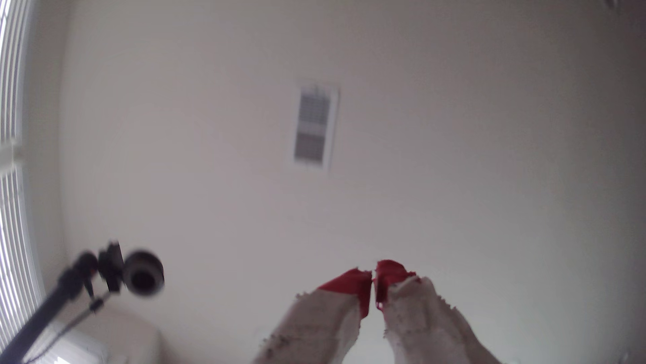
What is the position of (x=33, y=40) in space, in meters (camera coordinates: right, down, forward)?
(-1.403, -0.690, 1.224)

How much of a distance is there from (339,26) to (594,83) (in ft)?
3.645

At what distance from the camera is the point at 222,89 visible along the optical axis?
1.566 m

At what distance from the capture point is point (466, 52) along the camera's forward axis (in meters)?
1.442

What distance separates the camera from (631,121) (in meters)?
1.425

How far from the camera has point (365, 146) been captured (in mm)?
1592

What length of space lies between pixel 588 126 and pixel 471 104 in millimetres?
572

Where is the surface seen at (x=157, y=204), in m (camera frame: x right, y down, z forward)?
(-0.834, 0.061, 1.749)

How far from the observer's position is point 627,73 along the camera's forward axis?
1359 mm

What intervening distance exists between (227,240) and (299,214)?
35.5 centimetres

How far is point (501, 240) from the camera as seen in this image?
1.648 m

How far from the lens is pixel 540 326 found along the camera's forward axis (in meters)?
1.751

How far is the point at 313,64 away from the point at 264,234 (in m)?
0.734

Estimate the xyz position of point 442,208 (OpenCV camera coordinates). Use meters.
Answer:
(0.413, 0.070, 1.634)

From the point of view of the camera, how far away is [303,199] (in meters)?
1.677

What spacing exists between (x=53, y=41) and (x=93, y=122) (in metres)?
0.520

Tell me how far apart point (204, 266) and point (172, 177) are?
17.30 inches

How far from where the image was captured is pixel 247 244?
176.2 cm
